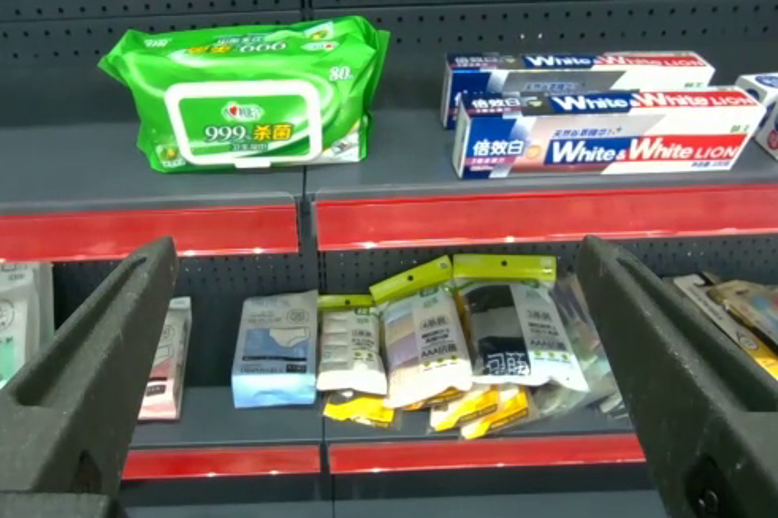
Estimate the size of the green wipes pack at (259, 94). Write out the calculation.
True size ≈ 18.4 cm
Edges: (136, 102), (374, 88)
Size in pixels = √((374 − 136)² + (102 − 88)²) = 238 px
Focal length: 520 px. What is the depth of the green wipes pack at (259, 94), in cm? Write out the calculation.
Distance from the camera = focal length × true size ÷ size in pixels = 520 × 18.4 ÷ 238 = 40.2 cm
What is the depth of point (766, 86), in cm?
45.4
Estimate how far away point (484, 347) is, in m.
0.711
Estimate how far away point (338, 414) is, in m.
0.752
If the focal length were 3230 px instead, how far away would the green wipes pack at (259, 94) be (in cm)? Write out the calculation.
Distance from the camera = focal length × true size ÷ size in pixels = 3230 × 18.4 ÷ 238 = 249.7 cm
